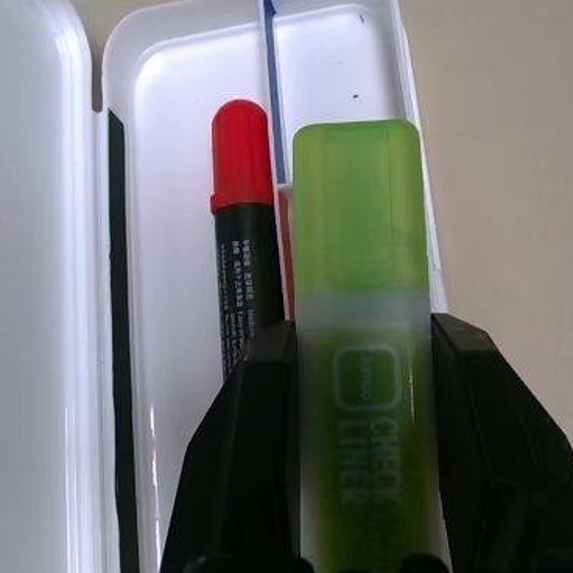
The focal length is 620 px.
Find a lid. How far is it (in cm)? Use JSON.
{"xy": [357, 170], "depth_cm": 11.2}
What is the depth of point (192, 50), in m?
0.185
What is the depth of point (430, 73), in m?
0.176
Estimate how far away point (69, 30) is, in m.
0.170
